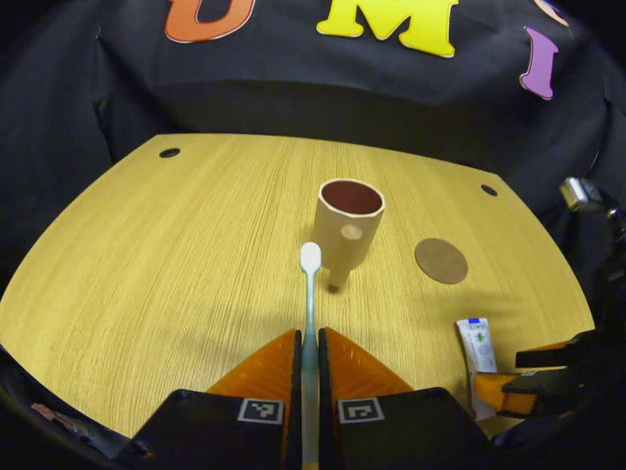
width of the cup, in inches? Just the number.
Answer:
2.5
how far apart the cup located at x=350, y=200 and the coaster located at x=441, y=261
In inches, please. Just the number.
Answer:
6.5
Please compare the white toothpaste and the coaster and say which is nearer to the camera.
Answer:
white toothpaste
